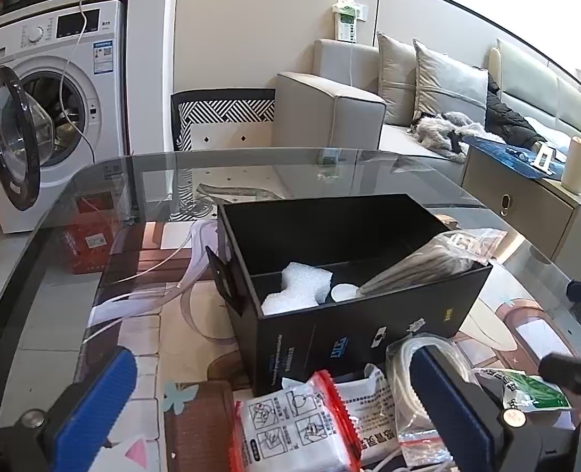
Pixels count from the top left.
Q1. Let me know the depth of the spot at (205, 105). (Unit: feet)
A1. 4.9 ft.

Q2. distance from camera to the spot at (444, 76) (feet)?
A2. 4.1 ft.

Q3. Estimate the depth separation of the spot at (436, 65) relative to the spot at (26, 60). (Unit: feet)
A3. 1.8 ft.

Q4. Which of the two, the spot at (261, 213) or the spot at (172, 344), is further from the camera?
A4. The spot at (261, 213).

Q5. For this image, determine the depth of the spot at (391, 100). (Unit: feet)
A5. 4.7 ft.

